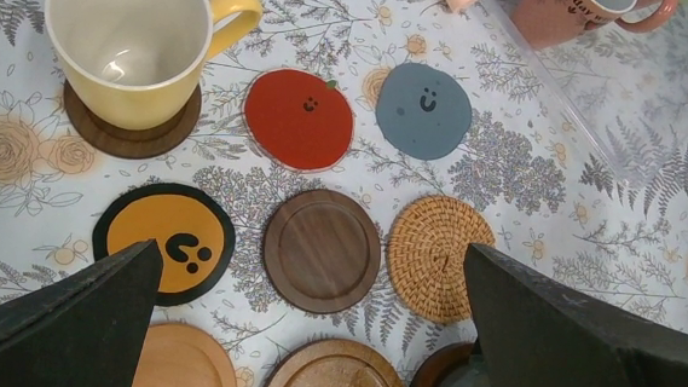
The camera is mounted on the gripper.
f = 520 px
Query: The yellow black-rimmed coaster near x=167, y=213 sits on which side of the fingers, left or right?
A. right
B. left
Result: B. left
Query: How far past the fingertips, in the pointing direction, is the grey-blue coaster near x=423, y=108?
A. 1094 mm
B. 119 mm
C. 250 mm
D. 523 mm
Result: C. 250 mm
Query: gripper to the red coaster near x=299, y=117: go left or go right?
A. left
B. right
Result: A. left
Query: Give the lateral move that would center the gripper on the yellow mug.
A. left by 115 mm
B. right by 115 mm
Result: A. left by 115 mm
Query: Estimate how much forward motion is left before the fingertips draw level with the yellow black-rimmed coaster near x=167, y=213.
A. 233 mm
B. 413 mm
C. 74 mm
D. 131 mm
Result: D. 131 mm
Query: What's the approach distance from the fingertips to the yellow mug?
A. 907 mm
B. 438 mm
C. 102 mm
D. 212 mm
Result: D. 212 mm
